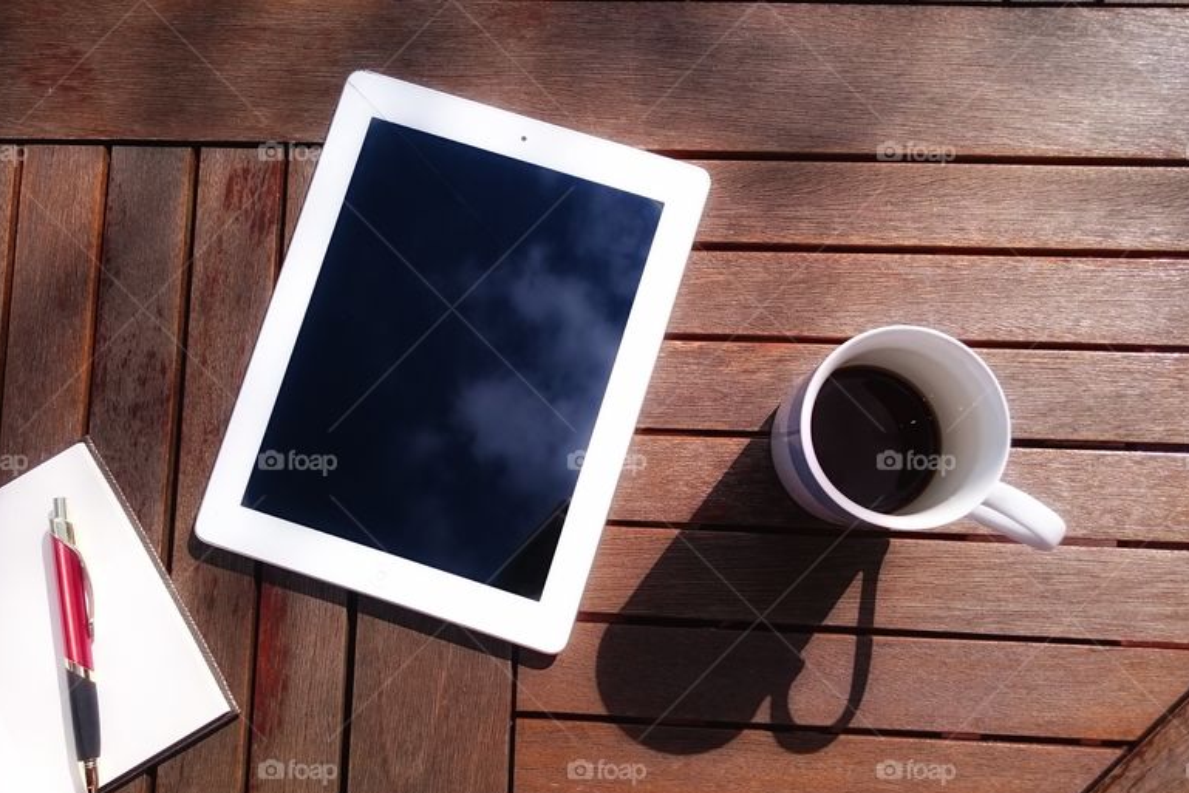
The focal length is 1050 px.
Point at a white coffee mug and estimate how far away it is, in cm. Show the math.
Pixel: (957, 427)
Edge pixels: (793, 390), (1066, 523)
Apparent size = √((1066 − 793)² + (523 − 390)²) = 304 px
Real size ≈ 12.6 cm
Distance = focal length × real size ÷ apparent size = 1050 × 12.6 ÷ 304 = 43.5 cm
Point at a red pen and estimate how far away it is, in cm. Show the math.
Pixel: (76, 640)
Edge pixels: (61, 498), (95, 792)
Apparent size = √((95 − 61)² + (792 − 498)²) = 296 px
Real size ≈ 13.7 cm
Distance = focal length × real size ÷ apparent size = 1050 × 13.7 ÷ 296 = 48.6 cm
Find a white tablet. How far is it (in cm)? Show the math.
Pixel: (455, 360)
Edge pixels: (371, 592), (538, 124)
Apparent size = √((538 − 371)² + (592 − 124)²) = 497 px
Real size ≈ 24.0 cm
Distance = focal length × real size ÷ apparent size = 1050 × 24.0 ÷ 497 = 50.7 cm
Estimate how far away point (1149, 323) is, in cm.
52.9
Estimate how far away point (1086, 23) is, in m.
0.55
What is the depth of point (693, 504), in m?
0.52
